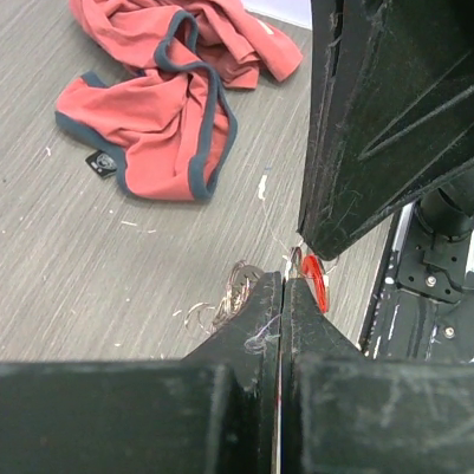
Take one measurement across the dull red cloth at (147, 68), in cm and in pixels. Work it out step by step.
Real size ~ 23.7 cm
Opposite edges: (77, 20), (235, 128)
Size in pixels = sqrt((235 - 77)**2 + (128 - 20)**2) = 191 px
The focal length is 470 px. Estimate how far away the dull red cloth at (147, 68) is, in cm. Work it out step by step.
Distance from the camera = focal length * real size / size in pixels = 470 * 23.7 / 191 = 58.3 cm
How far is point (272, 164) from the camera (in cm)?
54.4
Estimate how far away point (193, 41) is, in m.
0.55
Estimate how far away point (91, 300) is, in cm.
44.8
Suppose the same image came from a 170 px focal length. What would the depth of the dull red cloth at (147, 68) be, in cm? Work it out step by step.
Distance from the camera = focal length * real size / size in pixels = 170 * 23.7 / 191 = 21.1 cm
